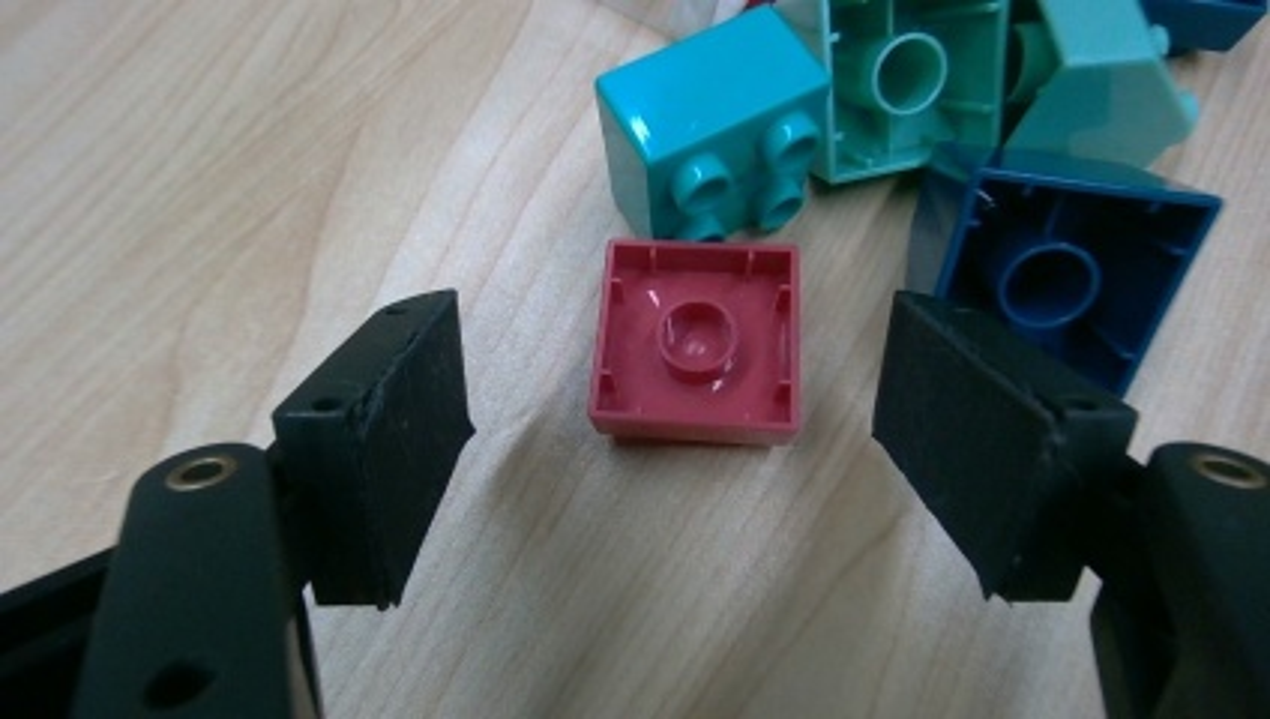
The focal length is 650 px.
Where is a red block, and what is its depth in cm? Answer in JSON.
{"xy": [693, 369], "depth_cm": 10.2}
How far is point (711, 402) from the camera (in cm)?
10.4
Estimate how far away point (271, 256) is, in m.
0.13
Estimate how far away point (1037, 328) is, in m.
0.10
